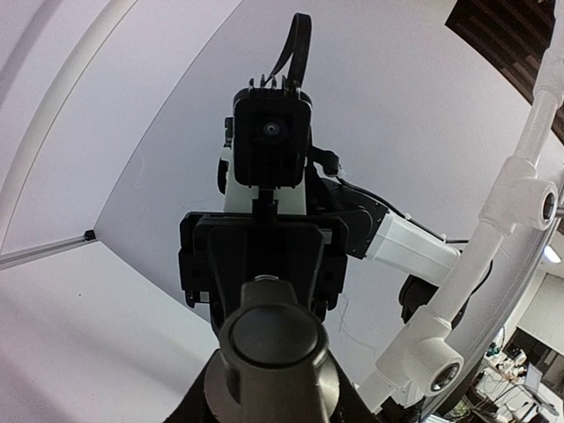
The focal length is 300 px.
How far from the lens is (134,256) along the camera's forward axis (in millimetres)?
668

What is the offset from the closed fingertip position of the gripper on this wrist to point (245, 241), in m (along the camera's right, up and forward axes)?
(-0.015, 0.034, 0.058)

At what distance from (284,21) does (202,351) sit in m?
0.75

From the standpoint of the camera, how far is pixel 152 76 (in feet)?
1.78

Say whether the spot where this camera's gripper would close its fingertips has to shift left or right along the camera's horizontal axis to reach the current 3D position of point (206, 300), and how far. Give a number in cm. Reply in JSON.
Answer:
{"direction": "left", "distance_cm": 4.3}

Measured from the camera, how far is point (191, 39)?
1.888 feet

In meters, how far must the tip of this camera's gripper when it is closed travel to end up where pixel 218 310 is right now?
0.07

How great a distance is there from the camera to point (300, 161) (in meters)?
0.14

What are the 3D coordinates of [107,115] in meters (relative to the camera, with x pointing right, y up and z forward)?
(-0.313, 0.172, 0.487)

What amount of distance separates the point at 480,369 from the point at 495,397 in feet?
1.31

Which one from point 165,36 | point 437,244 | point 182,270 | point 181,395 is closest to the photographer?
point 182,270

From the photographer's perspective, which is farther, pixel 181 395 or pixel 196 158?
pixel 196 158

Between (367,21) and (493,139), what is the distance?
43.9cm

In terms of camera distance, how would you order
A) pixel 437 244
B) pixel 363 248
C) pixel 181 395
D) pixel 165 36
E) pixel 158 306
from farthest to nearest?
pixel 158 306, pixel 165 36, pixel 181 395, pixel 437 244, pixel 363 248

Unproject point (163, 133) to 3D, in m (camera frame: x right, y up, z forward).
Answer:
(-0.259, 0.170, 0.653)

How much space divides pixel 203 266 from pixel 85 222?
1.982ft

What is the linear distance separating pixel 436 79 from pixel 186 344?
0.81 metres

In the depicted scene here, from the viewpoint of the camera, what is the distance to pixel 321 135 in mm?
639

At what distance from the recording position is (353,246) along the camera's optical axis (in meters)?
0.28

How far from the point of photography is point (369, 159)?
2.090ft

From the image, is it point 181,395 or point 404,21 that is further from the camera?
point 404,21

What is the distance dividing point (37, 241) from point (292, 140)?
0.59 m

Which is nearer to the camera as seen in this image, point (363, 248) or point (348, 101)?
point (363, 248)

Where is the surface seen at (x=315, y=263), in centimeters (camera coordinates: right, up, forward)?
(2.1, -2.8, 14.7)

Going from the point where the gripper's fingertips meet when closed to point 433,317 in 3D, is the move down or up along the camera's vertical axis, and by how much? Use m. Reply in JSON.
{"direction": "down", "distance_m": 0.029}

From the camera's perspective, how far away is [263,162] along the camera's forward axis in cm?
14.3

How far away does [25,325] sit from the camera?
291mm
